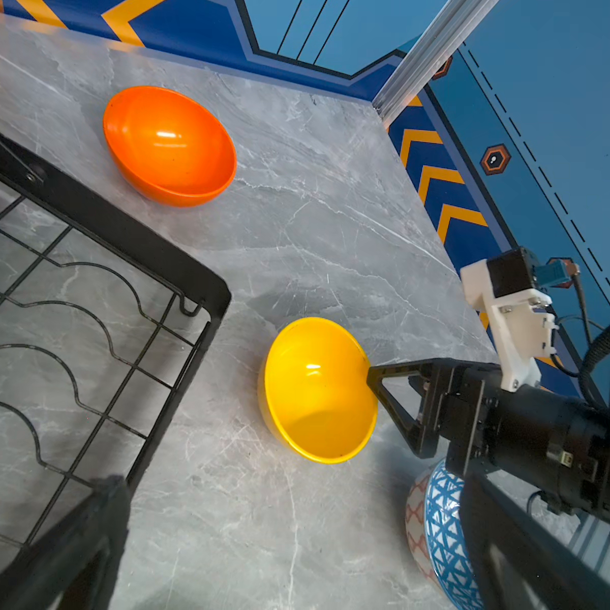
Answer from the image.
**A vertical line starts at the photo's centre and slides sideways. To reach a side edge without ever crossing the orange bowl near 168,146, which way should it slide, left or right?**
right

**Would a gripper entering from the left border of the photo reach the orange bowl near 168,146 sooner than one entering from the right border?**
yes

